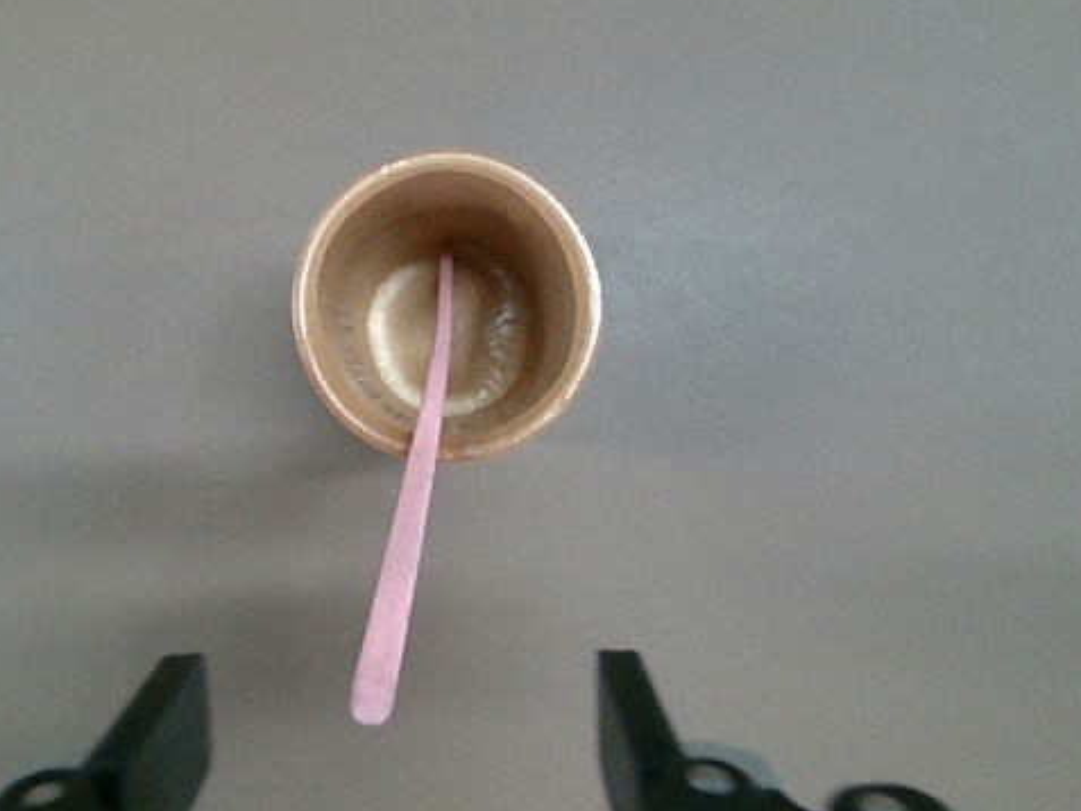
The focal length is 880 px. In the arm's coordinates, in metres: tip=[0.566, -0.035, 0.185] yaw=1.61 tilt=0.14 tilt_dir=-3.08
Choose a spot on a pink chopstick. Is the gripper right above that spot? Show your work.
Pink chopstick: pixel (379, 662)
Where the gripper would land: (400, 685)
Error right in the picture ≈ -0.003 m
Error up in the picture ≈ 0.007 m
Picture right, in the arm's axes = (cos(yaw), sin(yaw)) = (cos(1.61), sin(1.61)) = (-0.039, 0.999)
Picture up, in the arm's axes = (-sin(yaw), cos(yaw)) = (-0.999, -0.039)
Move = error right × picture right + error up × picture up = -0.003 × (-0.039, 0.999) + 0.007 × (-0.999, -0.039) = (-0.007, -0.003) m
New position = tip + move = (0.566, -0.035) + (-0.007, -0.003) = (0.559, -0.038) m
Length of the move = √((-0.007)² + (-0.003)²) = 0.008 m
Lined up (within 0.02 m)? 0.008 < 0.02, so yes
